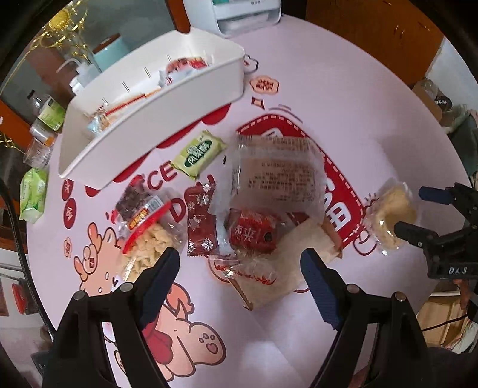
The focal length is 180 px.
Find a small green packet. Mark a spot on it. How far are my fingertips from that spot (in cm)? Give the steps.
Where the fingertips would meet: pixel (237, 250), depth ~ 13.1 cm
Small green packet: pixel (201, 151), depth ~ 22.2 cm
Forward = object depth - fingertip depth = 22.2 - 13.1 = 9.1 cm
Right of the fingertips ~ -4.5 cm
Down from the fingertips ~ -9.9 cm
Distance = sqrt(forward**2 + right**2 + down**2) = sqrt(9.1**2 + (-4.5)**2 + (-9.9)**2) = 14.2 cm
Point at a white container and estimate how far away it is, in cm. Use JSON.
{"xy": [90, 159], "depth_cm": 18.2}
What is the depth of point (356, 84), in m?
0.260
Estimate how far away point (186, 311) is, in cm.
18.6
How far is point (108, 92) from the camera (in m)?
0.283
